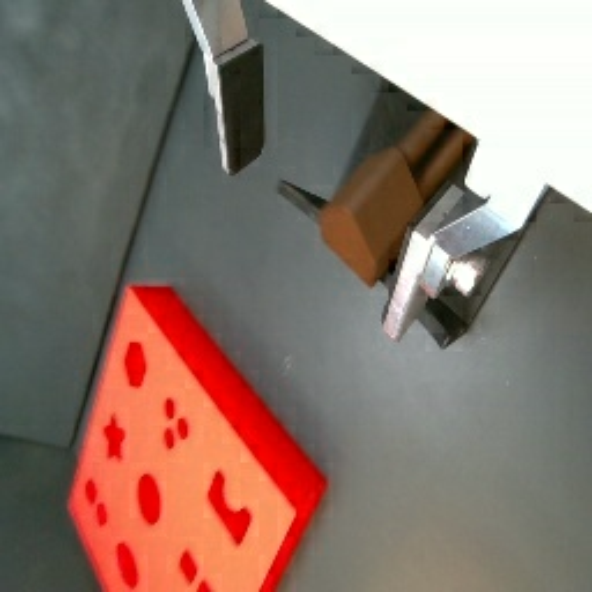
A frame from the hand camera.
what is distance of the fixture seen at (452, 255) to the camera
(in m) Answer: 0.10 meters
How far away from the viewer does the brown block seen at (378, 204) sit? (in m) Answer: 0.18 meters
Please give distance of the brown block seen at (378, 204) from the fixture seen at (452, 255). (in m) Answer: 0.09 meters
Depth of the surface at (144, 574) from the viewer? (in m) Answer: 0.34 meters
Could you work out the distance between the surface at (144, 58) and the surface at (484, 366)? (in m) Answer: 0.37 meters
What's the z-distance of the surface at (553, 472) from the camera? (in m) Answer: 0.21 meters
